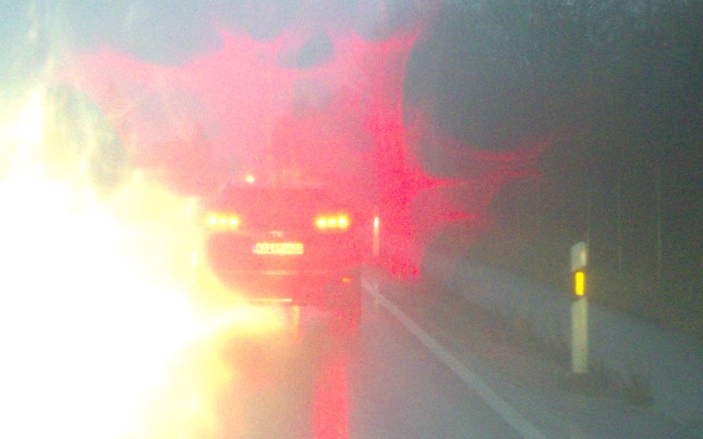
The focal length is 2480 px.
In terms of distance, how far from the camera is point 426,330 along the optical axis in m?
24.5

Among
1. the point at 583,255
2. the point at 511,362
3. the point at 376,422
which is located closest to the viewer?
the point at 583,255

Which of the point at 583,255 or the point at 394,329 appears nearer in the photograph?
the point at 583,255

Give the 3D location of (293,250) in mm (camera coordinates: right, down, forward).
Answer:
(-574, 302, 24481)

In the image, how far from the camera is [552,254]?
20250 millimetres

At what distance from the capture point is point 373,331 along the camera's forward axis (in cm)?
2465

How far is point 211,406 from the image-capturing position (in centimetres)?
2446

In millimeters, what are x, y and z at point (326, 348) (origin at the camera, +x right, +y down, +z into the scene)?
(-248, 1277, 24715)

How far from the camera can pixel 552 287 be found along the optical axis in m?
20.3

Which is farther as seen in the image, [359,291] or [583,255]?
[359,291]

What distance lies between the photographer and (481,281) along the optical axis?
20.1 meters

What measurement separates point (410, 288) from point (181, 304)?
2274 mm

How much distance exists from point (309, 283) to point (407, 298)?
98 cm

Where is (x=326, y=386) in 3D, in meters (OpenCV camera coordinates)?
(-0.24, 1.64, 24.54)

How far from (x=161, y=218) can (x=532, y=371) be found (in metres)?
5.56

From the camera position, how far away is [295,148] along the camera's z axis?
24.5m

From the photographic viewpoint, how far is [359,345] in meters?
24.5

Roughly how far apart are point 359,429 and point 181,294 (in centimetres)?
221

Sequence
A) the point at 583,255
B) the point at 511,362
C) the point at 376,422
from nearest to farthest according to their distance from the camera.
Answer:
the point at 583,255 < the point at 511,362 < the point at 376,422

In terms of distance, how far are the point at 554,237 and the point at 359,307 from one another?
455 centimetres

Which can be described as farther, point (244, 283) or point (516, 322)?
point (244, 283)

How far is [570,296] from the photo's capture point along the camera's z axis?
20.2 metres

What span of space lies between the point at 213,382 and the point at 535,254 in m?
5.29
